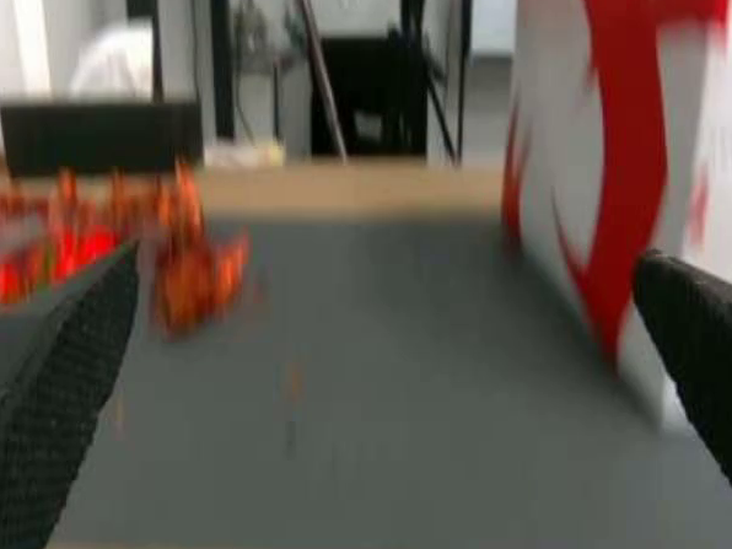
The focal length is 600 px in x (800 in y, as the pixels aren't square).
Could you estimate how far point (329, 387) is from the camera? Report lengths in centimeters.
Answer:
31.3 centimeters or so.
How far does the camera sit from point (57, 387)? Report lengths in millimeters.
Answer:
The camera is 88 millimeters from point (57, 387).
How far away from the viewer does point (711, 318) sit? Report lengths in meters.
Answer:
Around 0.103 meters.
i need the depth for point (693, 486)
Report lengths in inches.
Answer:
It's about 9.8 inches away.
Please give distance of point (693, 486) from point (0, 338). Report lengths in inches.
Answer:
They're about 10.0 inches apart.
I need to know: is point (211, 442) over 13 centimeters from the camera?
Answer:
yes
